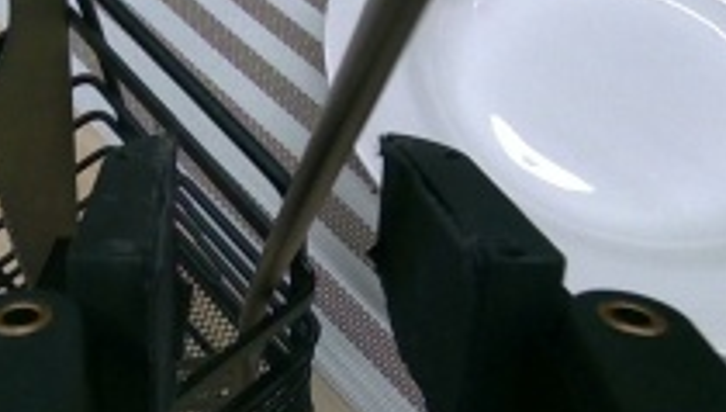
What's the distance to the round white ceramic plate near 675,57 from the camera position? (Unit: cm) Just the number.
30.6
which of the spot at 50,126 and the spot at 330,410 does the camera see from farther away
spot at 330,410
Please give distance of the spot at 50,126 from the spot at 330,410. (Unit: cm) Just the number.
13.1
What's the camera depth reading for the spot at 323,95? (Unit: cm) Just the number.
29.4
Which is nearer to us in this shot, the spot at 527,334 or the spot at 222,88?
spot at 527,334
